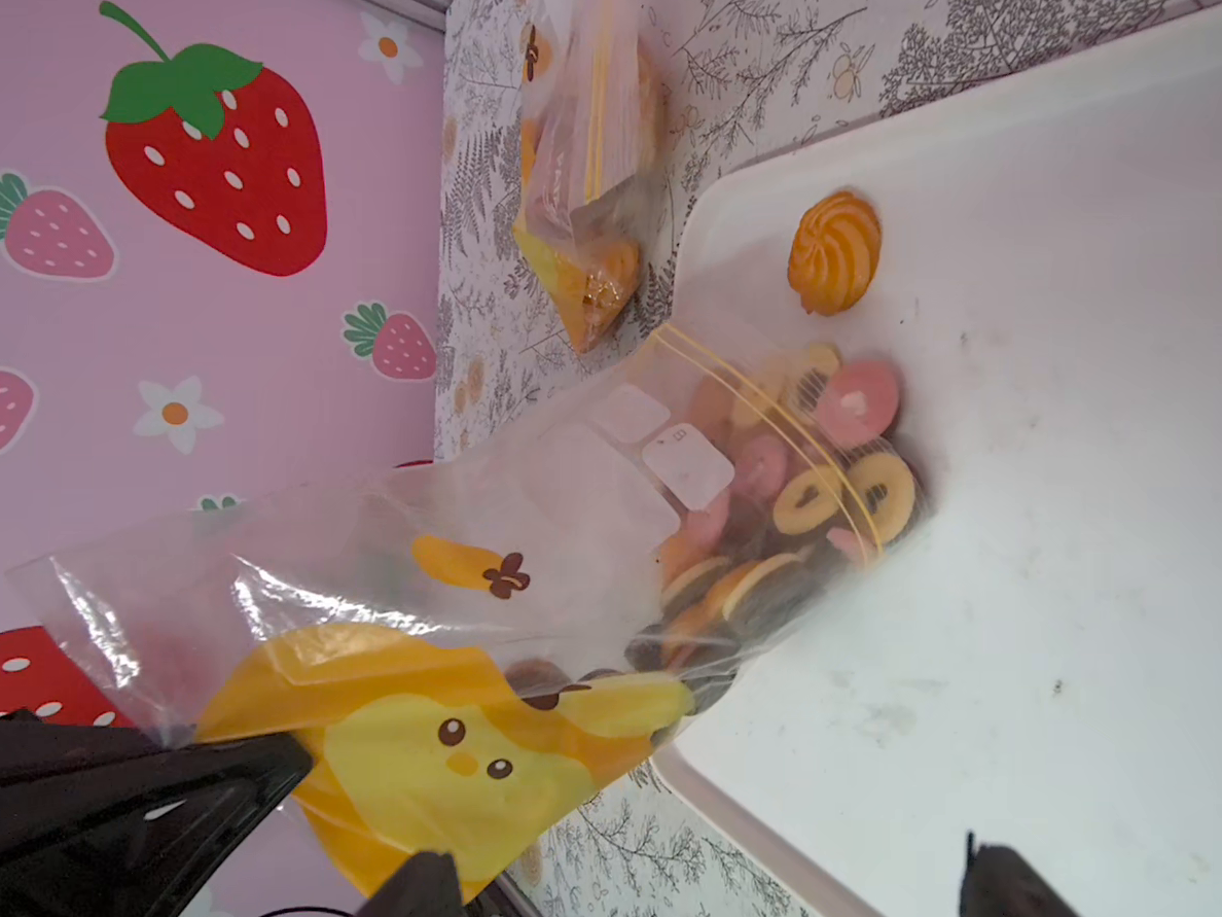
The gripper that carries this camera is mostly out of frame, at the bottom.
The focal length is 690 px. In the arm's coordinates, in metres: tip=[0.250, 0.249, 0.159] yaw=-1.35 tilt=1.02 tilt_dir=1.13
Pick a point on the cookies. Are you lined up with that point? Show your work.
Cookies: at (800, 504)
Where the gripper would land, going straight down: (1144, 742)
Error right in the image ≈ -0.083 m
Error up in the image ≈ 0.062 m
Image right, in the arm's axes = (cos(yaw), sin(yaw)) = (cos(-1.35), sin(-1.35)) = (0.219, -0.976)
Image up, in the arm's axes = (-sin(yaw), cos(yaw)) = (0.976, 0.219)
Move = error right × image right + error up × image up = -0.083 × (0.219, -0.976) + 0.062 × (0.976, 0.219) = (0.042, 0.095) m
Target = tip + move = (0.250, 0.249) + (0.042, 0.095) = (0.292, 0.344) m
Length of the move = √(0.042² + 0.095²) = 0.104 m
Lined up (within 0.02 m)? 0.104 ≥ 0.02, so no
